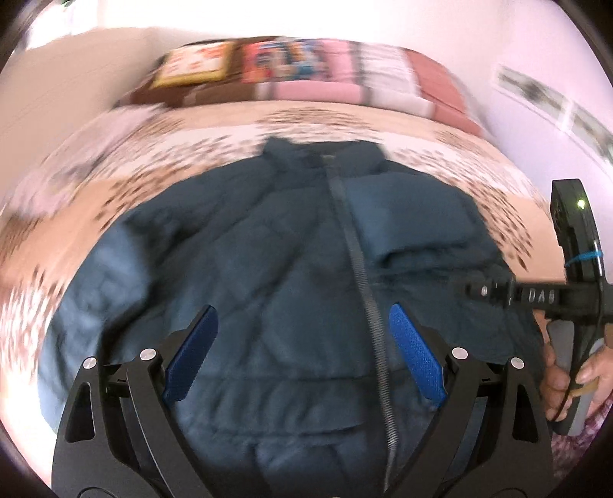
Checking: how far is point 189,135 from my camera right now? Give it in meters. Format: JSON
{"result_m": 0.566}
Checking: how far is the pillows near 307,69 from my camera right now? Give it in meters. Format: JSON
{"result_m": 0.858}
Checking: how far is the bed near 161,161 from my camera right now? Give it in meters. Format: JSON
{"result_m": 0.463}
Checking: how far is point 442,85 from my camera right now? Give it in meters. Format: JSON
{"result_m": 0.999}
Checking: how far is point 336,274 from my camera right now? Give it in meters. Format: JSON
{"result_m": 0.248}
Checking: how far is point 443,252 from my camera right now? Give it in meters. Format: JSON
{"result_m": 0.278}
